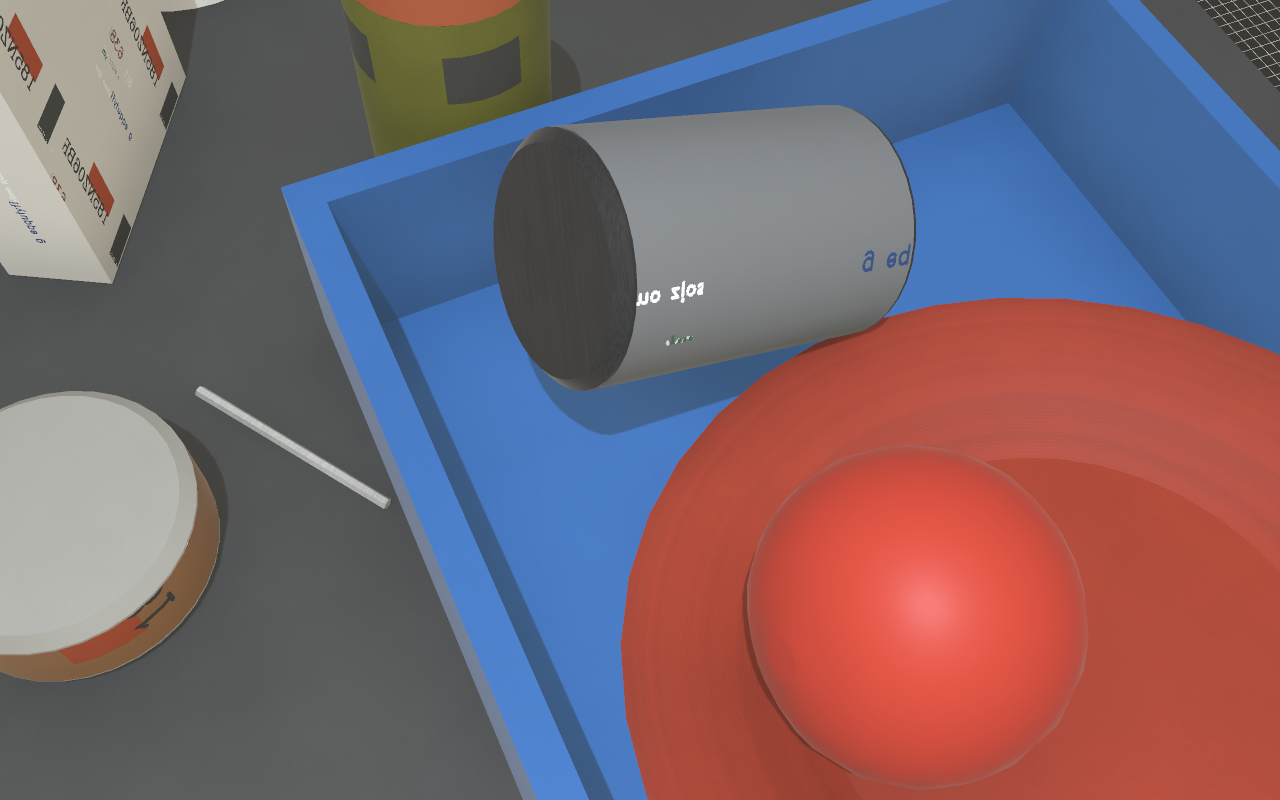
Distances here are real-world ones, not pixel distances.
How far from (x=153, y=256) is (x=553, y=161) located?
0.197 m

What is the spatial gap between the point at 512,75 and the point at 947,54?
17.3 centimetres

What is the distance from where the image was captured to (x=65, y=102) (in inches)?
15.16

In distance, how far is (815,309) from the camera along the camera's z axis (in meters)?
0.349

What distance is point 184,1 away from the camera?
497 mm

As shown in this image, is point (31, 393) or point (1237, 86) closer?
point (31, 393)

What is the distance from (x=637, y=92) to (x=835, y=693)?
210mm

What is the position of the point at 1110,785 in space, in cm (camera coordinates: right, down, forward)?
(12.2, 10.0, 30.8)

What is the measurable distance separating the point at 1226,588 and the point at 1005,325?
10.4 centimetres

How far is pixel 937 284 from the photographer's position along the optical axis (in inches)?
17.54

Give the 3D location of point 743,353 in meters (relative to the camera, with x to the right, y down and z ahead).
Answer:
(0.031, -0.014, 0.353)

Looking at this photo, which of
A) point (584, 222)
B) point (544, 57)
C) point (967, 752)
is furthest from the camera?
point (544, 57)

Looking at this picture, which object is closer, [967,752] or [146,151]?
[967,752]

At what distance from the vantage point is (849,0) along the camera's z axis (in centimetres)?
52.2

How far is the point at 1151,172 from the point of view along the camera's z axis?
431 millimetres

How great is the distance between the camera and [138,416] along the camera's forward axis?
0.367m

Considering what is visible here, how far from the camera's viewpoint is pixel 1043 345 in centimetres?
38.6
